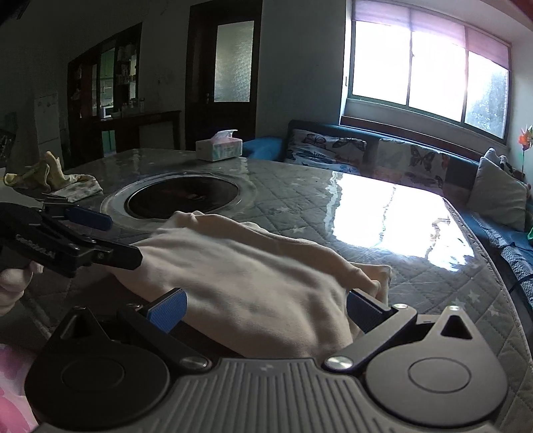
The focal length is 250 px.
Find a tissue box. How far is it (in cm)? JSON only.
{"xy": [218, 150], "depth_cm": 67.6}
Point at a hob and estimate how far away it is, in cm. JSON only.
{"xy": [183, 197], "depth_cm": 45.8}
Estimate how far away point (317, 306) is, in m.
0.196
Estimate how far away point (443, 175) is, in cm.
152.0
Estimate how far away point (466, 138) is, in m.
1.877
